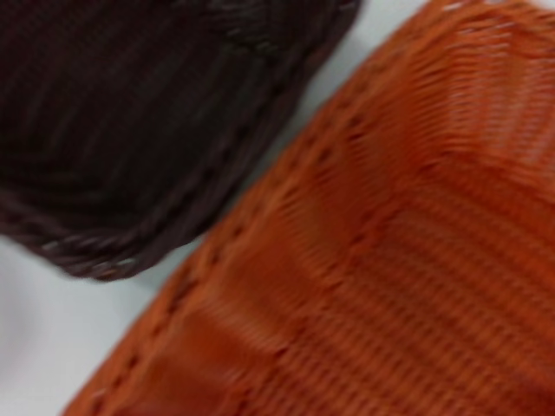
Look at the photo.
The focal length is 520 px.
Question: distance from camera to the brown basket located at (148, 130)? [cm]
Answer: 31.3cm

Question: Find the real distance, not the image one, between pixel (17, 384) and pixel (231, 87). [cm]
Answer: 20.1cm

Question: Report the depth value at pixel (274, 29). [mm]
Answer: 303mm

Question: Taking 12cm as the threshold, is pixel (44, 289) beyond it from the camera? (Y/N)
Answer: Y

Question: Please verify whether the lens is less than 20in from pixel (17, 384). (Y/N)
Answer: Y

